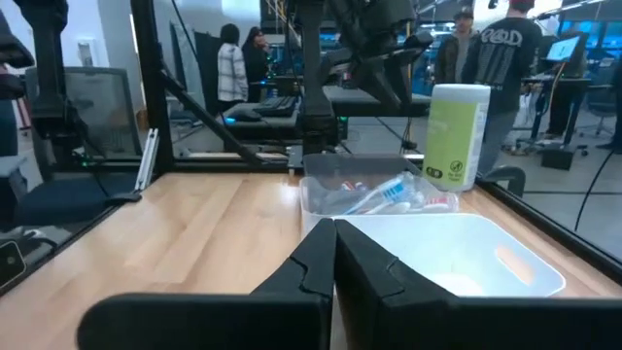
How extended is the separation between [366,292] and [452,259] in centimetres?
34.7

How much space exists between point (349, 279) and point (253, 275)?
0.298m

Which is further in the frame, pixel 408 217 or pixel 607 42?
pixel 607 42

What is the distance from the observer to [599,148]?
305.3 cm

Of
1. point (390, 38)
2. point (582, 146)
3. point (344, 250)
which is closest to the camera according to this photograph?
point (344, 250)

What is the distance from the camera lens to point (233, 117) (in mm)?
893

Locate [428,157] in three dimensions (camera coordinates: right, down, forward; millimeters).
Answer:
(230, -35, 606)

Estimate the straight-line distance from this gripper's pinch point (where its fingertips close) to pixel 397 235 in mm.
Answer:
254

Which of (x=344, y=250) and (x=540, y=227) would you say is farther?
(x=540, y=227)

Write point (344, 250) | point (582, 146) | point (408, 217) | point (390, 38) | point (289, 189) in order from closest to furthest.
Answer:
point (344, 250)
point (408, 217)
point (390, 38)
point (289, 189)
point (582, 146)

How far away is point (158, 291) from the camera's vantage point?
33.1 centimetres

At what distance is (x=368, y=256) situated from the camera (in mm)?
75

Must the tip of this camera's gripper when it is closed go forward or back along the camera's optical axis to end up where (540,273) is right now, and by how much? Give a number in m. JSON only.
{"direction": "forward", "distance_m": 0.168}

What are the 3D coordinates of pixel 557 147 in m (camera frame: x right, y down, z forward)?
(2.111, -0.237, 2.637)

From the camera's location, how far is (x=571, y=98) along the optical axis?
2836 mm

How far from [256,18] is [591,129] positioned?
365.2cm

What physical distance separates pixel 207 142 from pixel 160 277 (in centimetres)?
42.5

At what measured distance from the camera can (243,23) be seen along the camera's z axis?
123.05 inches

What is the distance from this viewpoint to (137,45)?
0.624m

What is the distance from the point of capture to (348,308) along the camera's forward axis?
0.260 ft

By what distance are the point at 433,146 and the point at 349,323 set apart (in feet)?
1.853

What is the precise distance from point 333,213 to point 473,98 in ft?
1.049

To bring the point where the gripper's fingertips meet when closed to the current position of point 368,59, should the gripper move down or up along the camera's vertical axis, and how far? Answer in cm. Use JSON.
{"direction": "up", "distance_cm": 18.1}

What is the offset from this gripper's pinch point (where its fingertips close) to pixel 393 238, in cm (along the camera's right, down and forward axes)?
(8.1, 5.1, 23.4)

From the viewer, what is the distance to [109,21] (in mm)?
2884

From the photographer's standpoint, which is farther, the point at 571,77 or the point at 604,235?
the point at 571,77

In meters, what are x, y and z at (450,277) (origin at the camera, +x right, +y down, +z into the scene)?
(0.165, 0.119, 0.363)
